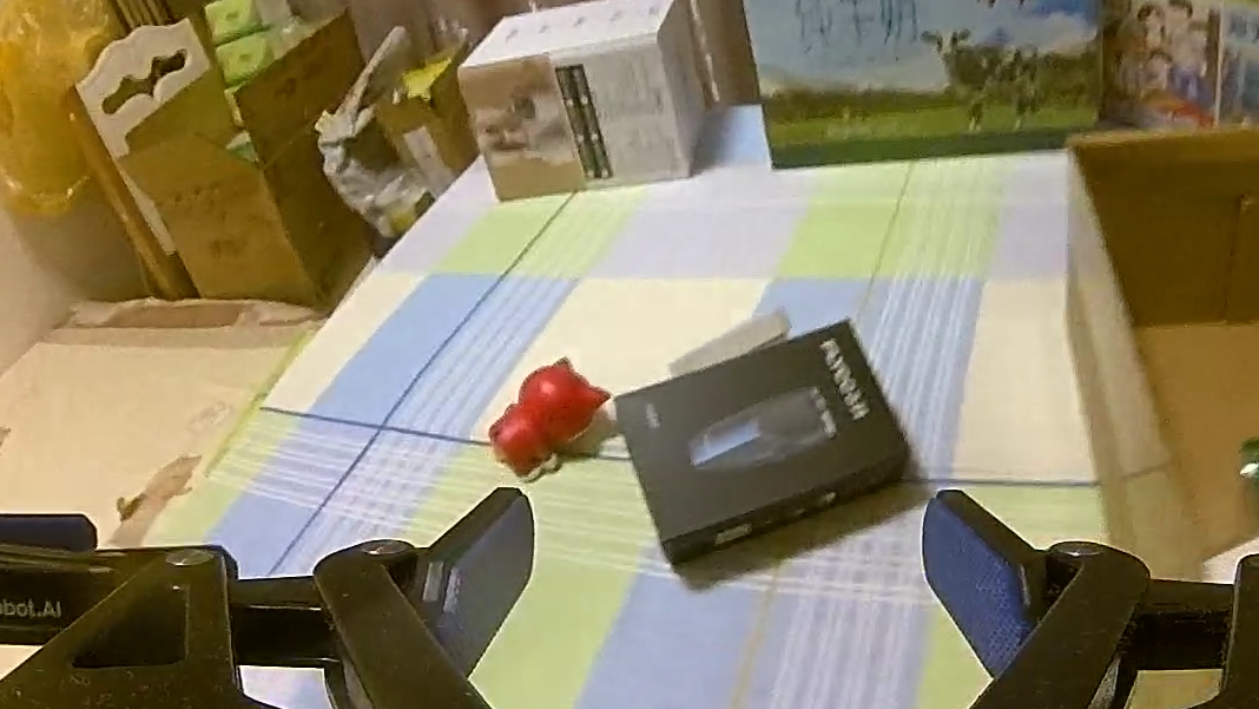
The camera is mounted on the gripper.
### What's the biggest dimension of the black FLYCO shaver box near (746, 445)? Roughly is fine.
12cm

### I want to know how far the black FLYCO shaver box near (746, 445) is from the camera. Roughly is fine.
41cm

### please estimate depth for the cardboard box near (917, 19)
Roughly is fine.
63cm

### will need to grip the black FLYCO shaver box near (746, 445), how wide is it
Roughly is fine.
8cm

